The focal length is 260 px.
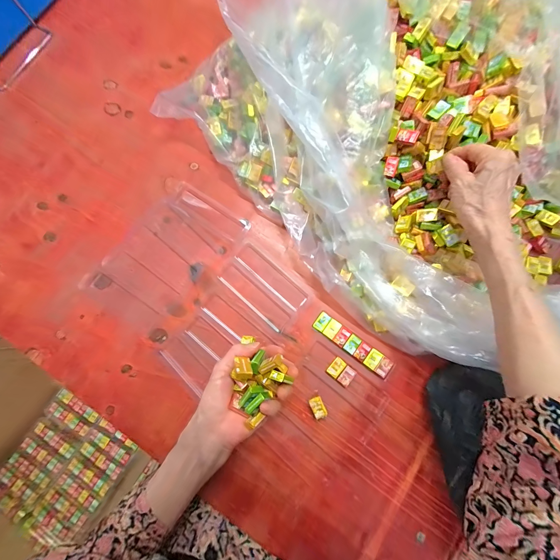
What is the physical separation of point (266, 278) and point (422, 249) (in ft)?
0.709

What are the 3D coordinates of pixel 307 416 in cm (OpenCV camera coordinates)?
(3.7, 18.4, 34.8)

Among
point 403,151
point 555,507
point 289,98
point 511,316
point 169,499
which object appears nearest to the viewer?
point 555,507

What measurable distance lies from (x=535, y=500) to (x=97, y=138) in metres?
0.688

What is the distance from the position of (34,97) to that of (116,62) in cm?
15.8

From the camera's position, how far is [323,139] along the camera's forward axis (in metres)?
0.302

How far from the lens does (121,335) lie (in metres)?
0.377

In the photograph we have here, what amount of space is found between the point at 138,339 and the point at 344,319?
11.68 inches

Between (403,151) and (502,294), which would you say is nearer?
(502,294)

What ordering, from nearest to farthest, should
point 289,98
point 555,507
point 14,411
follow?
point 555,507 < point 289,98 < point 14,411

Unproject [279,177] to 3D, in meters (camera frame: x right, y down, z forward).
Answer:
(0.000, -0.144, 0.362)

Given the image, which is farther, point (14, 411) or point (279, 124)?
point (14, 411)

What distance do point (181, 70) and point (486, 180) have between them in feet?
1.711

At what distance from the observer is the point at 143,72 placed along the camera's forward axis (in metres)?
0.483

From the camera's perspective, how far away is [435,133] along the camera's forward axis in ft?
1.100

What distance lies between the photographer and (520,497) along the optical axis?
19.0 cm

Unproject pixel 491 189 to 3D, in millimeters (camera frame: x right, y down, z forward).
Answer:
(210, -90, 257)

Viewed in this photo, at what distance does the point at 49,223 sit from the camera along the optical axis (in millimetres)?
414

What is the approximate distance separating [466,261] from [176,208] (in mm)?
421

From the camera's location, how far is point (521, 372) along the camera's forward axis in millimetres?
212

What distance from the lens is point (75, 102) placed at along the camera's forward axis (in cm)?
46.0

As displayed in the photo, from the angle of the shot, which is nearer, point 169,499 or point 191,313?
point 169,499

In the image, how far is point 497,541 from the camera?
17.7cm
